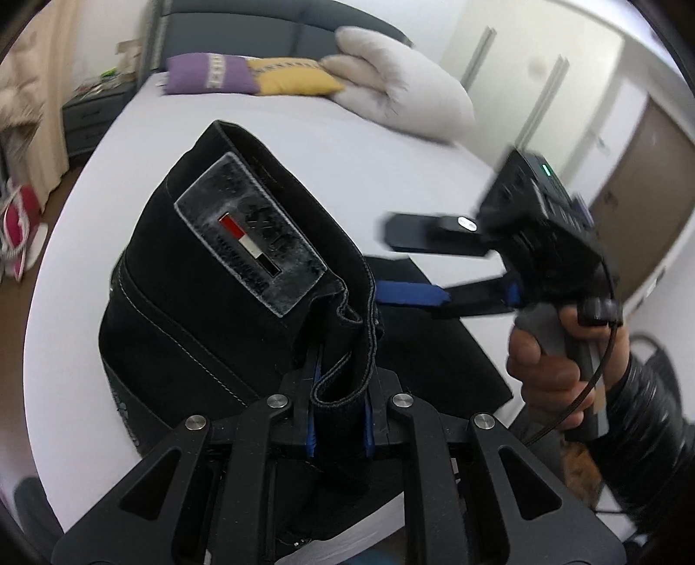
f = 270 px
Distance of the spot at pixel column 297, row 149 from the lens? 26.7 inches.
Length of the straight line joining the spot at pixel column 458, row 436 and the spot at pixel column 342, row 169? 27.8 inches.
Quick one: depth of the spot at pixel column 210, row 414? 5.8 inches.
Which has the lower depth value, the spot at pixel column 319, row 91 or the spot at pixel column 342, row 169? The spot at pixel column 342, row 169.
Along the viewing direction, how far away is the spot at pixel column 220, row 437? 2.5 inches.
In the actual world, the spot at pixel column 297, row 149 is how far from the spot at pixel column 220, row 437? 29.4 inches.
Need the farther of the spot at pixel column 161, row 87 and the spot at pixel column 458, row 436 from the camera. The spot at pixel column 161, row 87.
